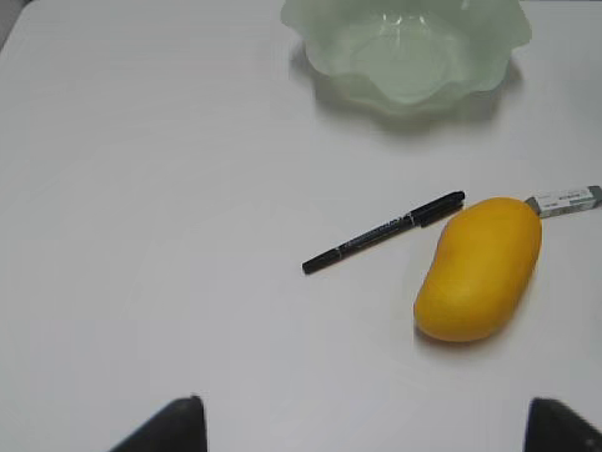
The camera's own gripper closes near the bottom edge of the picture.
Projected onto the approach axis, the distance from the fingertips to the black pen comes to 0.339 m.
The mango lies roughly 0.274 m from the fingertips.
To be in line with the black pen, the fingertips should slide 0.051 m to the right.
